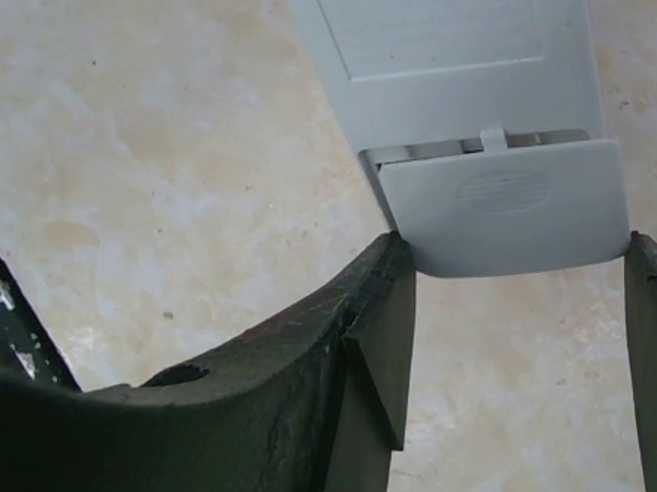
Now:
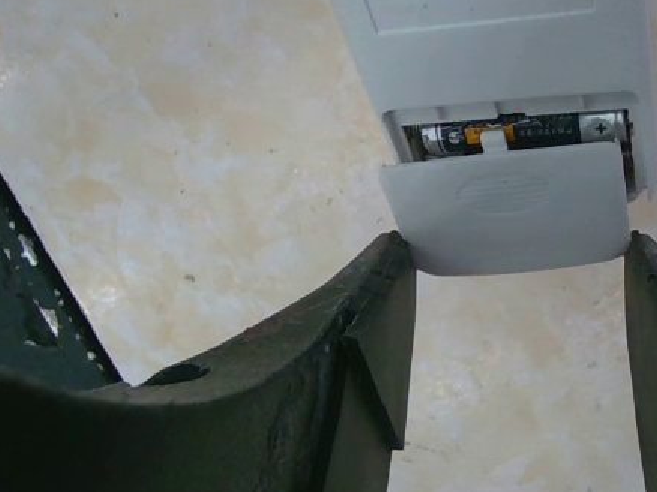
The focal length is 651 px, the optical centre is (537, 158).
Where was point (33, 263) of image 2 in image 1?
[10, 307]
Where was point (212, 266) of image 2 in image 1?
[190, 302]
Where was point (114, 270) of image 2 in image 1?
[92, 311]
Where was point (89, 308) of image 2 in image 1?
[66, 350]
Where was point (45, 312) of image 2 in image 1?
[21, 356]
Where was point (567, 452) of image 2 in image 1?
[541, 468]
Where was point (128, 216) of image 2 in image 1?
[106, 257]
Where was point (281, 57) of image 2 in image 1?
[255, 99]
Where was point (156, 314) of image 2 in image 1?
[134, 352]
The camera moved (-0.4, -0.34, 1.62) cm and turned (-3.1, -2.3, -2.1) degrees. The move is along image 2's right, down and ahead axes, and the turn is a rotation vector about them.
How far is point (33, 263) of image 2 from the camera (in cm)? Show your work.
Same point in image 1: (10, 307)
Lens distortion: too large to triangulate
Depth by eye ~ 27.0 cm
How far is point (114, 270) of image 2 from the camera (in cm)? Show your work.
Same point in image 1: (92, 311)
Lens distortion: small
Corrected for the turn = (92, 311) rotated by (3.1, 2.3, 2.1) degrees = (129, 256)
Shift in x = 129 - 114 = 15 px
Pixels from centre = 129 - 537 = -408 px
Depth = (focal length * move right - pixels from centre * move ahead) / shift = (651 * (-0.4) - (-408) * 1.62) / 15 = (-260.4 - (-660.96)) / 15 = 400.56 / 15 = 26.7 cm
